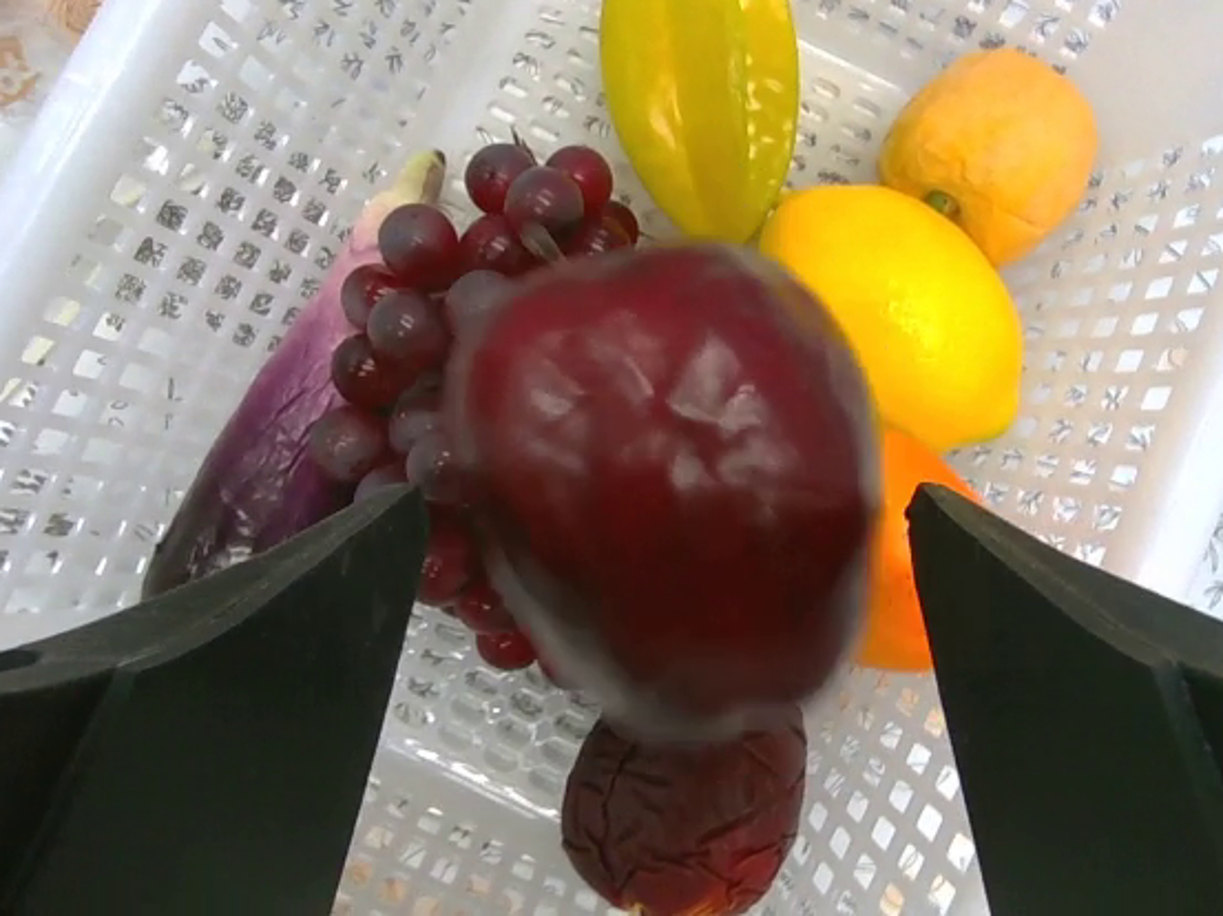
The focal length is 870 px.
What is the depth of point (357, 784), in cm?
11.9
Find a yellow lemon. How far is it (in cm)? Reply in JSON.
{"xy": [916, 295], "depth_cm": 23.2}
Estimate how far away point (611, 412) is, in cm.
14.2
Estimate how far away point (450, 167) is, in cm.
29.4
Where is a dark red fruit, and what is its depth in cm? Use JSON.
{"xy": [675, 828], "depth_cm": 21.2}
